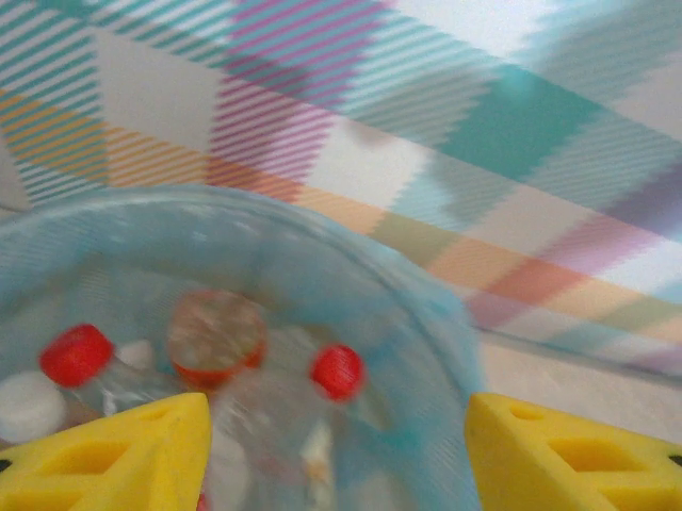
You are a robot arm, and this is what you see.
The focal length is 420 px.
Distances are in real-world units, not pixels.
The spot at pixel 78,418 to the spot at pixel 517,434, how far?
22.2cm.
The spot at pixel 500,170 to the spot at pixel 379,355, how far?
21.3cm.
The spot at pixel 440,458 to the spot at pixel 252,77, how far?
27.1cm.
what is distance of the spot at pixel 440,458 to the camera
19.8cm.
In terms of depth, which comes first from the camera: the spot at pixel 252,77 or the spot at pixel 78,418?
The spot at pixel 78,418.
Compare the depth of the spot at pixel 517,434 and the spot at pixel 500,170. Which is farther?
The spot at pixel 500,170.
